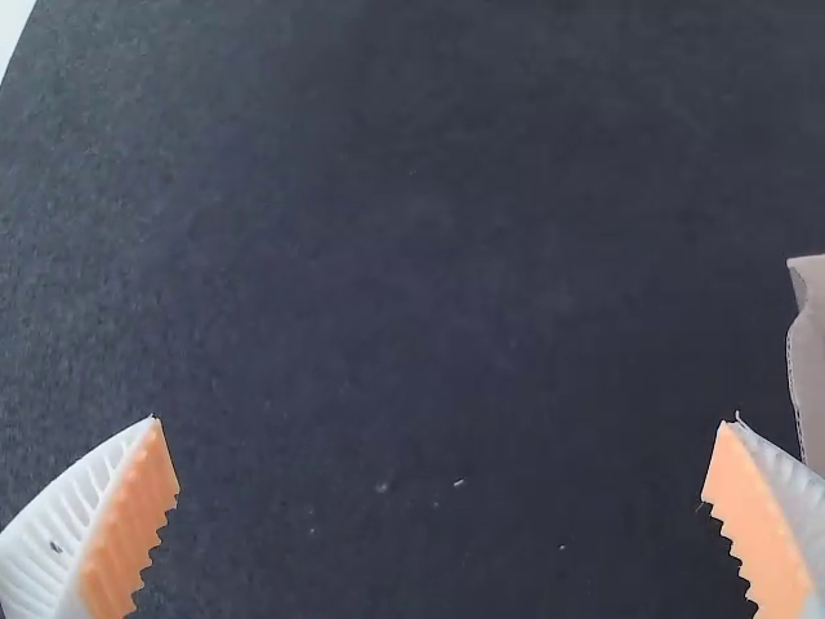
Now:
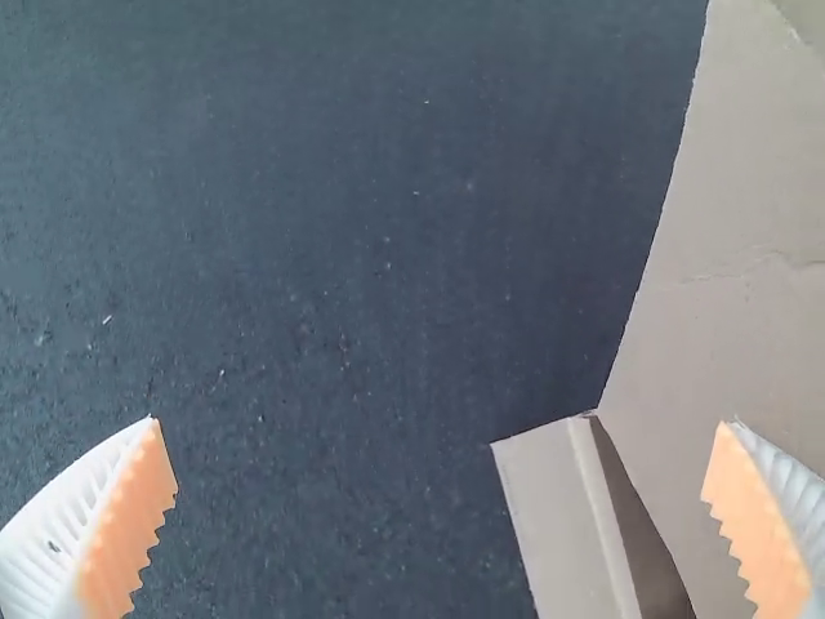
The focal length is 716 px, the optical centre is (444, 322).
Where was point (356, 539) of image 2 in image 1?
out of view
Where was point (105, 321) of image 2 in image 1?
[456, 483]
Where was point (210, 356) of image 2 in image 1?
[554, 530]
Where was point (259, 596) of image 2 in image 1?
out of view
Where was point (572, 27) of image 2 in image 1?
out of view
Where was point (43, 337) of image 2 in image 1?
[387, 484]
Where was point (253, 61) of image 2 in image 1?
[611, 261]
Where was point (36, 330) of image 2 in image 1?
[381, 476]
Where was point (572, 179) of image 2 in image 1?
out of view
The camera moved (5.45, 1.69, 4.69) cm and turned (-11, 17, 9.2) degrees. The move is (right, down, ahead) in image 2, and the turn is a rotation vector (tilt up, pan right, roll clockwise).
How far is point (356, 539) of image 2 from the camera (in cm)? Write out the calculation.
In image 1: out of view, so can't triangulate
Estimated depth: about 24.3 cm
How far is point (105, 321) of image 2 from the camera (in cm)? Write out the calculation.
In image 1: (456, 483)
Lens distortion: too large to triangulate
Estimated depth: about 24.5 cm
